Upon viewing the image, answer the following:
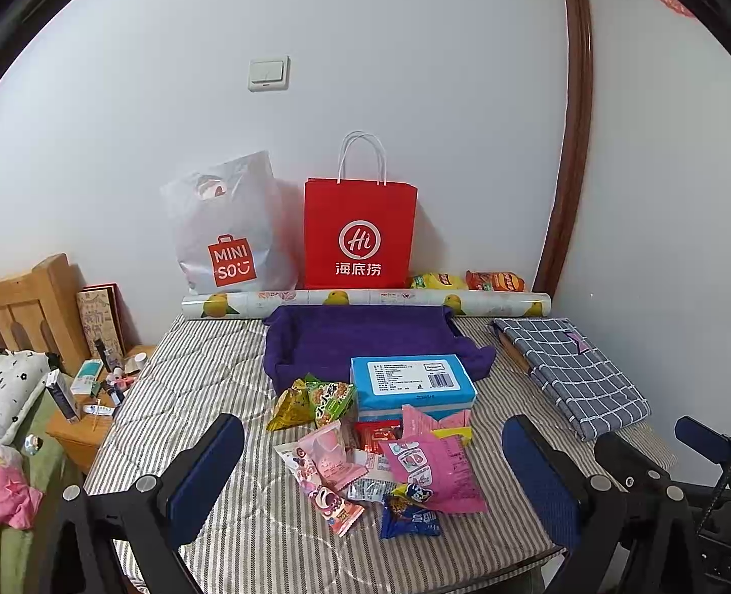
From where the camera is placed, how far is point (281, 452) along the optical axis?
30.4 centimetres

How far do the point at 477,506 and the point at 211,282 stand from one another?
1.976 feet

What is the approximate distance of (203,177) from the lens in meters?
0.488

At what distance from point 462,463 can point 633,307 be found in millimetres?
616

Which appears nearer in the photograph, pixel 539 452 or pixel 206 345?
pixel 539 452

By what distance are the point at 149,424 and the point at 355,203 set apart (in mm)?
528

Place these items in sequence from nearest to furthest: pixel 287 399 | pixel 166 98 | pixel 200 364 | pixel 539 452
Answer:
pixel 539 452 → pixel 287 399 → pixel 200 364 → pixel 166 98

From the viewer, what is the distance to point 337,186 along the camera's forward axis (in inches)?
22.92

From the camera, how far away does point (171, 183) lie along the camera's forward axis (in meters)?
0.506

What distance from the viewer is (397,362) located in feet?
1.365

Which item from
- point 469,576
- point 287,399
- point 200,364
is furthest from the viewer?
point 200,364

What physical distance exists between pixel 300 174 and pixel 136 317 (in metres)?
0.627

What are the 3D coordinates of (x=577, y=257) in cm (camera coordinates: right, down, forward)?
(59.7, -12.7, 73.1)

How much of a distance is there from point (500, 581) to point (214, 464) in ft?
1.067

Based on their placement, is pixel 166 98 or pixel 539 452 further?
pixel 166 98

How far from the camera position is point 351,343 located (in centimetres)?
55.3

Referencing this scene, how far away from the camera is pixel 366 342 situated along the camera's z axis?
0.561 metres

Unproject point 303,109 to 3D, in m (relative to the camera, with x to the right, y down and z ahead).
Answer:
(-0.137, -0.416, 0.588)

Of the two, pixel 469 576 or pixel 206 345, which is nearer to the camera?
pixel 469 576

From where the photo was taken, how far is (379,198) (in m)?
0.602

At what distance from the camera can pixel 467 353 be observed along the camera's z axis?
50.3 centimetres

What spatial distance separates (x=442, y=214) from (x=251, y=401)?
0.610m

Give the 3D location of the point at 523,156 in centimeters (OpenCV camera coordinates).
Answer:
(41.3, -38.5, 69.4)
